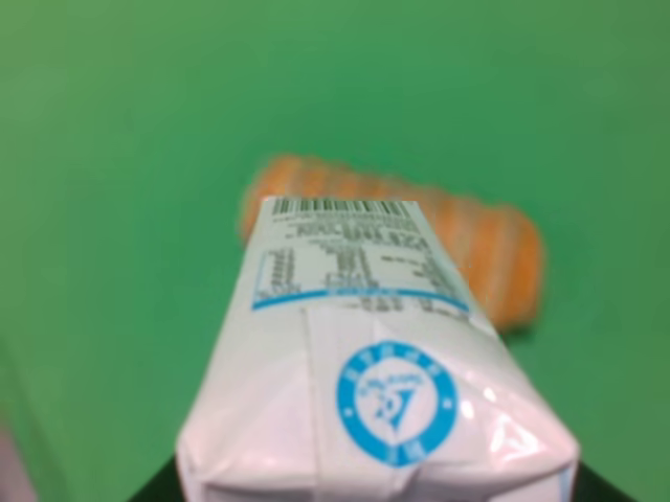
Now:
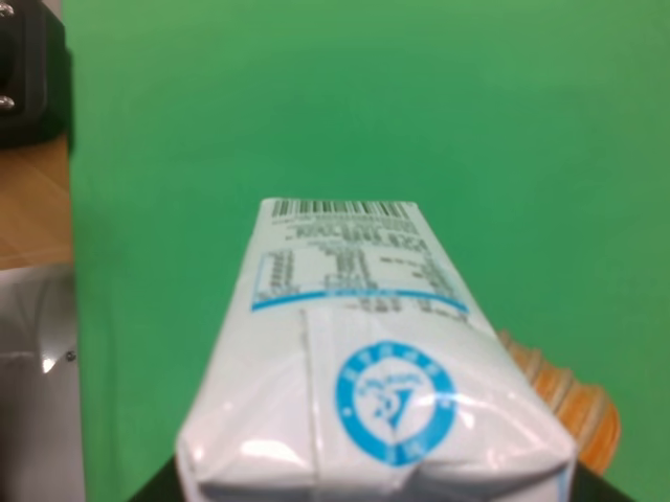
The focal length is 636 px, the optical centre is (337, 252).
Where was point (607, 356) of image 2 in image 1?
[540, 178]
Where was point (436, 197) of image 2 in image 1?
[310, 47]
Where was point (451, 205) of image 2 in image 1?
[331, 52]
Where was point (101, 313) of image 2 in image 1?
out of view
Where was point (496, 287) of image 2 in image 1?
[402, 134]
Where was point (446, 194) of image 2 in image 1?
[321, 40]
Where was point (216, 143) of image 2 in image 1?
[28, 51]
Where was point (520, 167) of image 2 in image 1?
out of view
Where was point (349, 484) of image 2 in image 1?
moved
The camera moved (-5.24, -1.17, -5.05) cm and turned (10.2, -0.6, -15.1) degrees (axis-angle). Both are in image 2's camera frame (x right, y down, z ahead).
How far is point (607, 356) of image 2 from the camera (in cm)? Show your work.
Match in image 1: (540, 178)
Lens distortion: small
Corrected for the turn = (540, 178) rotated by (-10.2, 0.6, 15.1) degrees = (545, 347)
Disparity in x = 545 - 607 = -62 px
Pixels from centre = 545 - 337 = 208 px
Depth = (focal length * move right - pixels from centre * move ahead) / disparity = (636 * (-5.24) - 208 * (-5.05)) / (-62) = (-3332.64 - (-1050.4)) / (-62) = -2282.24 / (-62) = 36.8 cm
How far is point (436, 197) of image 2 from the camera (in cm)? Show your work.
Match in image 1: (310, 47)
Lens distortion: small
Corrected for the turn = (310, 47) rotated by (-10.2, 0.6, 15.1) degrees = (355, 166)
Disparity in x = 355 - 436 = -81 px
Pixels from centre = 355 - 337 = 18 px
Depth = (focal length * move right - pixels from centre * move ahead) / disparity = (636 * (-5.24) - 18 * (-5.05)) / (-81) = (-3332.64 - (-90.9)) / (-81) = -3241.74 / (-81) = 40.0 cm
